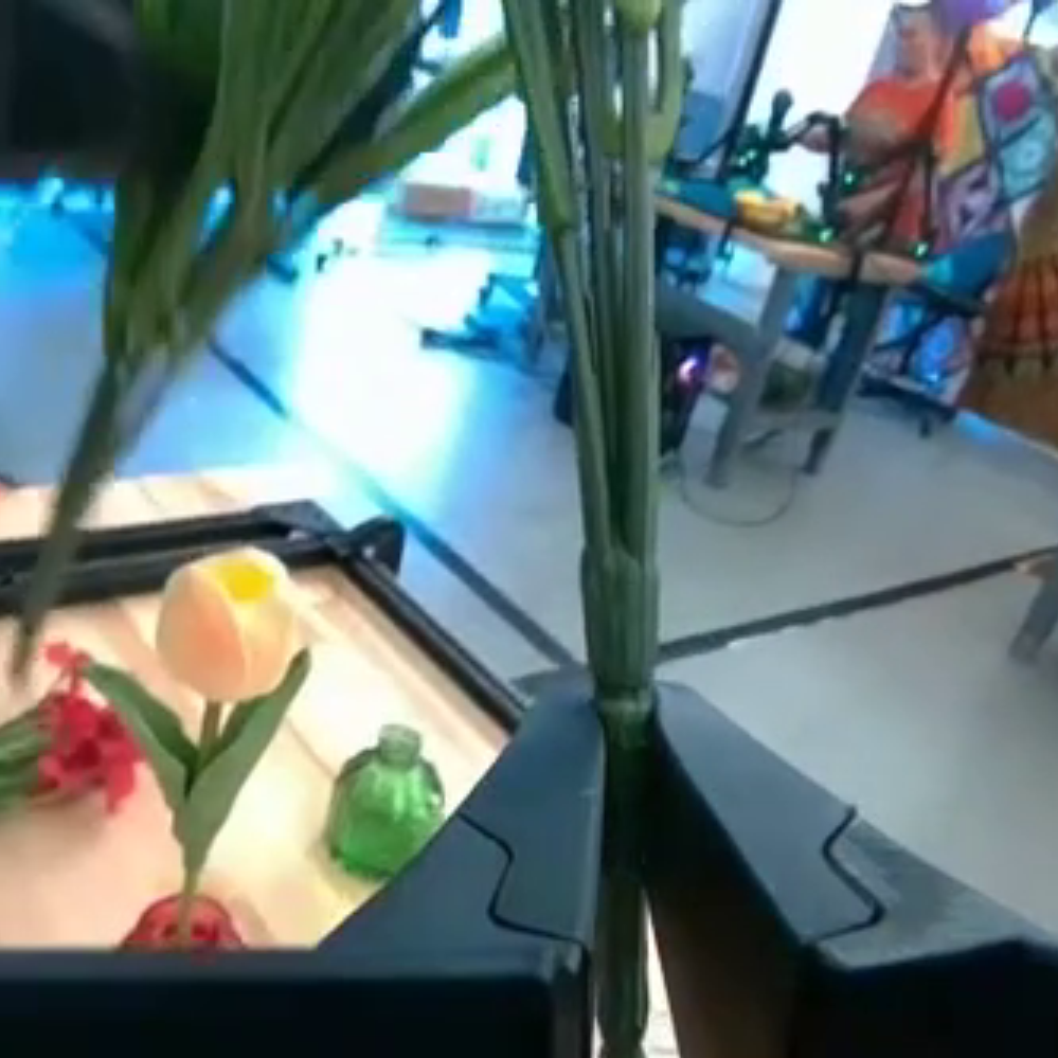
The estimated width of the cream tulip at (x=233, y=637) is 1.4 inches.
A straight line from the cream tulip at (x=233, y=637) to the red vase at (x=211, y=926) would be 7.9 inches long.
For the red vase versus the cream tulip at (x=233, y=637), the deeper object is the red vase.
